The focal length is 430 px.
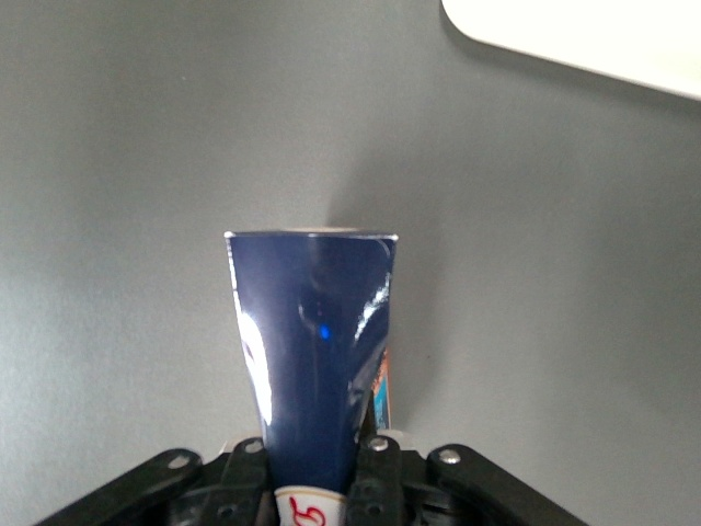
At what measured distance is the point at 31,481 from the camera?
0.944ft

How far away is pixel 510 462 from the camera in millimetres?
270

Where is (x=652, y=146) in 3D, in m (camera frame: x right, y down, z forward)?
(0.178, -0.073, 0.251)

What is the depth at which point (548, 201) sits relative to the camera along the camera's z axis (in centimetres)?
25.8

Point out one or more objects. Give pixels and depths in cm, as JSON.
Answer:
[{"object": "tray", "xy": [613, 38], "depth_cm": 24.8}, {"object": "cookie box", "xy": [312, 340], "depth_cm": 9.8}]

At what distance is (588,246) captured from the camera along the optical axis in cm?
25.9

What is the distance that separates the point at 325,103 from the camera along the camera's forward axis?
259mm

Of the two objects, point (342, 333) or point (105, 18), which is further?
point (105, 18)

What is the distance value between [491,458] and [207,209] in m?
0.24

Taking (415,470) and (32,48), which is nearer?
(415,470)

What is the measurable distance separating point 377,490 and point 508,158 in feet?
0.73

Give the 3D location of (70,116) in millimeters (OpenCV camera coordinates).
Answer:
(-179, -96, 267)

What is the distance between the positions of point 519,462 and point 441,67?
0.823 feet

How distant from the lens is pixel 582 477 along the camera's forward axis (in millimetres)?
268

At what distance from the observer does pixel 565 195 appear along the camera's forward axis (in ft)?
0.84

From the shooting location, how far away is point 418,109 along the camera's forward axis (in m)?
0.26

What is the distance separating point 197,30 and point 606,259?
0.941 ft
